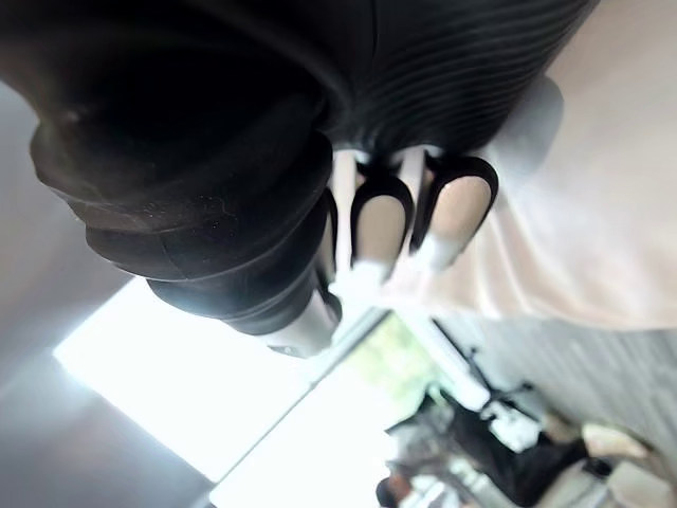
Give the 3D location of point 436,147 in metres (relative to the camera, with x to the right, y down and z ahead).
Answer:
(0.029, -0.033, 0.089)

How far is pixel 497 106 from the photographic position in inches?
3.34

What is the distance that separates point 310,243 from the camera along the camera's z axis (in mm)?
78

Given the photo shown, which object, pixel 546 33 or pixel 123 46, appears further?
pixel 546 33

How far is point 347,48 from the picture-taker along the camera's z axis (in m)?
0.060

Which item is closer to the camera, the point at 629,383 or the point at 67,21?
the point at 67,21

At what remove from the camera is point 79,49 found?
0.040 m

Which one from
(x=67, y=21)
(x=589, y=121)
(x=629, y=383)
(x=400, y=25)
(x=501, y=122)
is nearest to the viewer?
(x=67, y=21)

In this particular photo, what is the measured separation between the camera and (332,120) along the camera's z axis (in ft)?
0.241

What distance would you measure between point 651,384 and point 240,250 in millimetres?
1316

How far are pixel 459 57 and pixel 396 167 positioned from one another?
0.029 metres

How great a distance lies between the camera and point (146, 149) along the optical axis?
0.045 meters

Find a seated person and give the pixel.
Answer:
(492,466)

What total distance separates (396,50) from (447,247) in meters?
0.059

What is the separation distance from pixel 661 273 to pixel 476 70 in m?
0.135

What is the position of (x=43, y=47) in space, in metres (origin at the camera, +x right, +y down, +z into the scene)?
(-0.036, -0.028, 0.039)

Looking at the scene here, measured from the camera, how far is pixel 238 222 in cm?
5.7

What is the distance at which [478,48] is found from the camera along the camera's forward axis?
6.8cm
